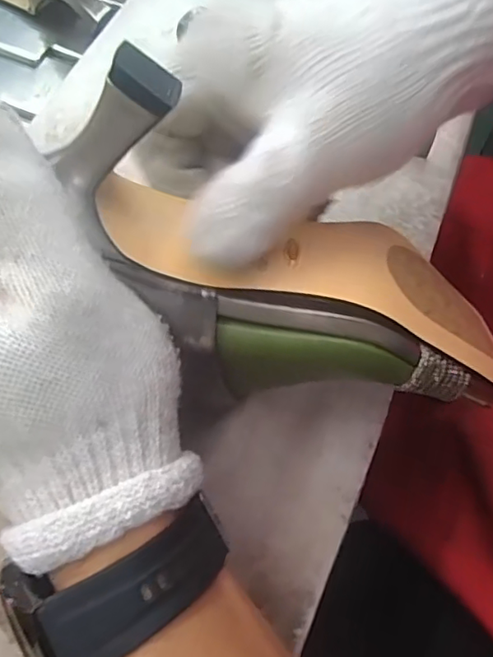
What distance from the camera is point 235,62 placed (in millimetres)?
198

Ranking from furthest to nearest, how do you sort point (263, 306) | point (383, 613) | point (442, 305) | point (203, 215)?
point (383, 613) → point (442, 305) → point (263, 306) → point (203, 215)

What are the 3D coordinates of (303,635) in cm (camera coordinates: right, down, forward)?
(2.4, 12.5, 23.9)

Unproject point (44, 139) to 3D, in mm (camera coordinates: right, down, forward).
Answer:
(-119, -114, 349)

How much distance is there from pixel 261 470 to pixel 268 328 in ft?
0.288

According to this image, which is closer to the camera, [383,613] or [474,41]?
[474,41]

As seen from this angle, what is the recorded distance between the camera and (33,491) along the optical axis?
17.3 cm

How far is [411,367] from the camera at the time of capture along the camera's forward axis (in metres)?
0.213

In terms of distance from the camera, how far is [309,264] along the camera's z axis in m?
0.209

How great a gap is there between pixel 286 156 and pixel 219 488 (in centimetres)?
15.5

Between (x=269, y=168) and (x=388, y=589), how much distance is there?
0.382m

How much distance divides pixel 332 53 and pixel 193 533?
16.6cm

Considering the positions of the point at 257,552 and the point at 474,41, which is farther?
the point at 257,552

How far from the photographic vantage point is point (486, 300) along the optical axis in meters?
0.464

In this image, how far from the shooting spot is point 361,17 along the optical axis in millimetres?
190

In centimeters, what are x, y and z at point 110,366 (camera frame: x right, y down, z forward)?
(-3.9, 1.1, 17.2)

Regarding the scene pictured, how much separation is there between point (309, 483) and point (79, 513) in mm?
125

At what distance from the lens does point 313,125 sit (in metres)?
0.186

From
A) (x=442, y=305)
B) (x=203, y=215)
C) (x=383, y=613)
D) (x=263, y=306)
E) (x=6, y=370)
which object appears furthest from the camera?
(x=383, y=613)

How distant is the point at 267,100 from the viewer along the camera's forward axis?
198 millimetres

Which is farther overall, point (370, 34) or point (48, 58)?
point (48, 58)

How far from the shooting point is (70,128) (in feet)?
1.130
